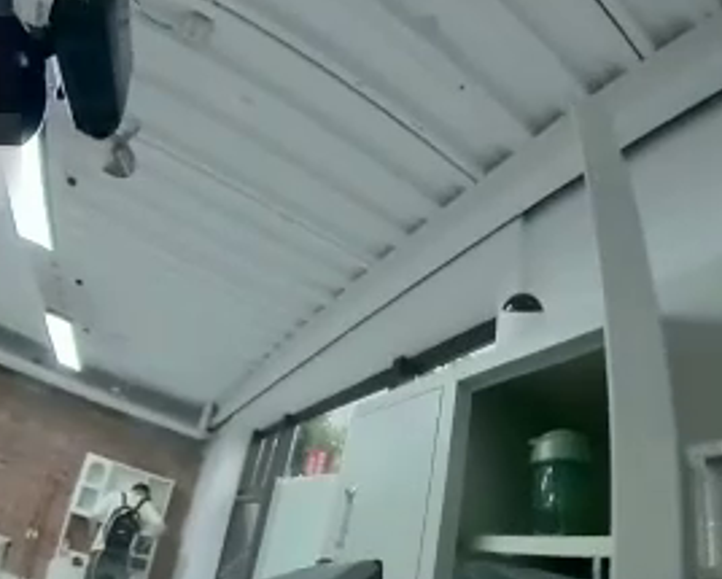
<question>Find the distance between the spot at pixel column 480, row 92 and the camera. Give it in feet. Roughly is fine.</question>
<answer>4 ft</answer>
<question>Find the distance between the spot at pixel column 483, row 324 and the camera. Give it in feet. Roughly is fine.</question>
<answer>6 ft</answer>
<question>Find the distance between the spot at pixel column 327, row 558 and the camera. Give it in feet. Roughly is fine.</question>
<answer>2 ft</answer>
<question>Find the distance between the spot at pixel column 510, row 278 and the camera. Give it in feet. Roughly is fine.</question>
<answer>4 ft</answer>
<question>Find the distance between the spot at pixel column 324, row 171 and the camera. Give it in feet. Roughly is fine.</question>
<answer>6 ft</answer>
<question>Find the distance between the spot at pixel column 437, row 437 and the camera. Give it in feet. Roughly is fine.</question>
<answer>2 ft</answer>
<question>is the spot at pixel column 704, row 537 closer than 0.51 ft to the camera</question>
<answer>no</answer>
